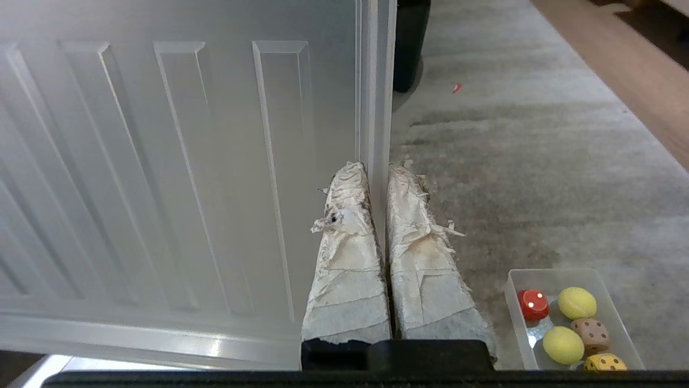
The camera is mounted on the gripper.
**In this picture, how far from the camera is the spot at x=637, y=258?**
31.2 in

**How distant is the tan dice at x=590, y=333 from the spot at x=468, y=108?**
30.9 in

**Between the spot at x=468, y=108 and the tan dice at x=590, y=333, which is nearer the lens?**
The tan dice at x=590, y=333

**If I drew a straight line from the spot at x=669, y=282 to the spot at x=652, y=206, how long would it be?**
8.8 in

